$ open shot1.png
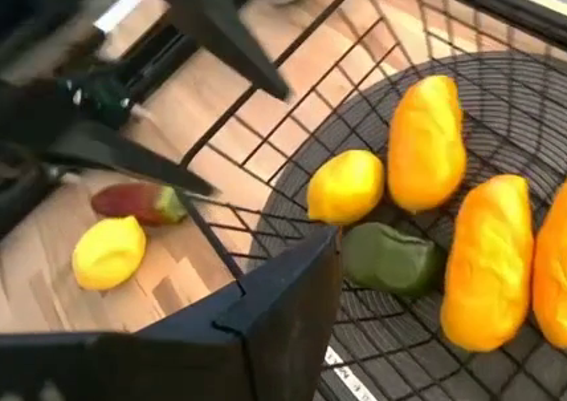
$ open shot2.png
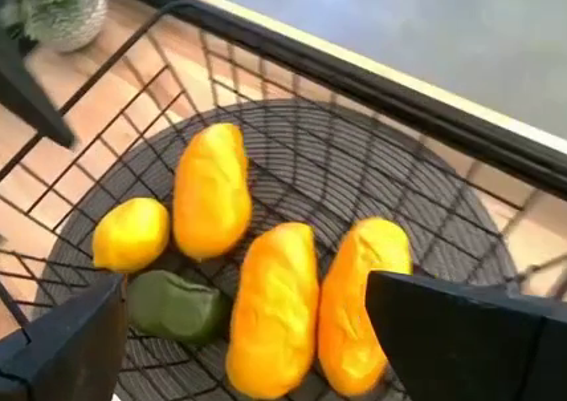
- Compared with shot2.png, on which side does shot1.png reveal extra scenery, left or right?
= left
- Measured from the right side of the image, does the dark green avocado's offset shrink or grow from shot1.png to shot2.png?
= grow
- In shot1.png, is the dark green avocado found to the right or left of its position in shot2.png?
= right
